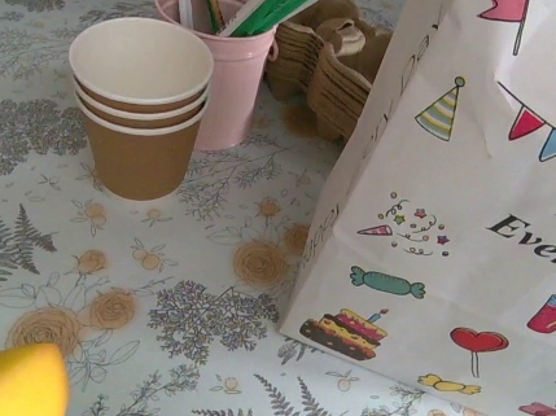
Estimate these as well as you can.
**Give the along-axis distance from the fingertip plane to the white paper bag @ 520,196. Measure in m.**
0.111 metres forward.

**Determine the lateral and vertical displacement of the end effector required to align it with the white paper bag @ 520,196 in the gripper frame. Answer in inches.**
The gripper should go 3.3 inches right and 0.9 inches down.

